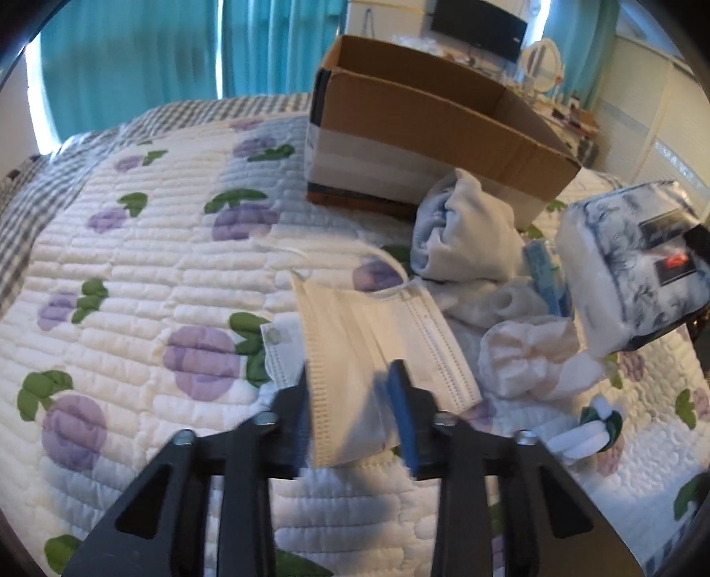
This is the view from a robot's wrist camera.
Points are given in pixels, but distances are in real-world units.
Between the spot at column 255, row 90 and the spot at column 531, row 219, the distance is 212.6 centimetres.
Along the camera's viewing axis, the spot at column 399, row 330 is 14.5 centimetres out.
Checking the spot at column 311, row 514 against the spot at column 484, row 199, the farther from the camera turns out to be the spot at column 484, row 199.
